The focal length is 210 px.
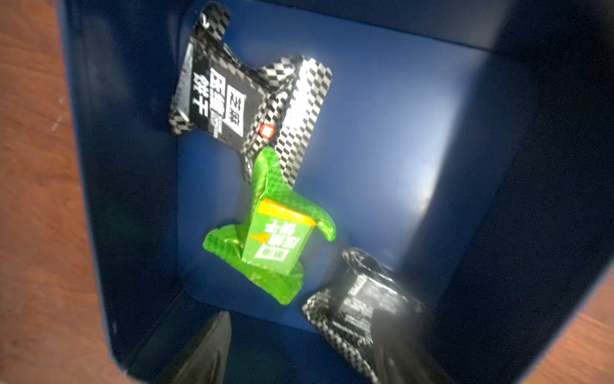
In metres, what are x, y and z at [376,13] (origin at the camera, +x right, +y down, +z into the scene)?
(0.033, -0.077, 0.096)

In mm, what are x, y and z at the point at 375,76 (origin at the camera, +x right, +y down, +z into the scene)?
(37, -57, 111)

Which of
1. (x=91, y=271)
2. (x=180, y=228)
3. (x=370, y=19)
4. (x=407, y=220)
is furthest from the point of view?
(x=91, y=271)

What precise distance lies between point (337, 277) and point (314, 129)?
0.294ft

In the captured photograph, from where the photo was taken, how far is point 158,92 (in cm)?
10.7

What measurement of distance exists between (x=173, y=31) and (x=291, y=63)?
0.214 feet

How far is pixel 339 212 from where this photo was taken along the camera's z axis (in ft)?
0.444

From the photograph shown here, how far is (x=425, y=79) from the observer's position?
0.354 feet

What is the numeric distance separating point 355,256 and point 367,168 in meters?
0.048

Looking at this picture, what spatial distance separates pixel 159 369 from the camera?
0.388 ft

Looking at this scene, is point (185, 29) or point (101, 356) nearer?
point (185, 29)

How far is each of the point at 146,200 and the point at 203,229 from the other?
0.146ft

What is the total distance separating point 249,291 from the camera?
16.3 centimetres

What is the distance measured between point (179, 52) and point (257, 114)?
0.061 meters

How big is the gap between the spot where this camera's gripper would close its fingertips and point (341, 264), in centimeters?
5.4

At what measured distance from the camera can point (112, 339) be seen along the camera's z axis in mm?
104

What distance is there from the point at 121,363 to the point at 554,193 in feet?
0.711

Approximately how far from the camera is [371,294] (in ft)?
0.413

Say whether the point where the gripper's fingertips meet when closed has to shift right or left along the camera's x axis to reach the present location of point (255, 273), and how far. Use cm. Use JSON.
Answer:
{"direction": "left", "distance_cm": 3.1}

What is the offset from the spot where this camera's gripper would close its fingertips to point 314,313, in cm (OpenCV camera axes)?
(0.8, 2.4, 5.0)

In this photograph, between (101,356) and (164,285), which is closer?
(164,285)

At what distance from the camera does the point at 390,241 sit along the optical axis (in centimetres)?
13.7

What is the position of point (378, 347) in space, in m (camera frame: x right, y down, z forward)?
(0.031, 0.057, 0.087)

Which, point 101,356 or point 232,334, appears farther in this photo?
point 101,356

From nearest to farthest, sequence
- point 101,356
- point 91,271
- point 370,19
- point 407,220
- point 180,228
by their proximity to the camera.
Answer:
point 370,19 < point 407,220 < point 180,228 < point 91,271 < point 101,356

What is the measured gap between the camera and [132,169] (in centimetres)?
10.0

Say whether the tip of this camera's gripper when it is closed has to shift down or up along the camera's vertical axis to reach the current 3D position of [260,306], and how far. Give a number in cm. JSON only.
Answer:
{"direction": "down", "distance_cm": 2.9}
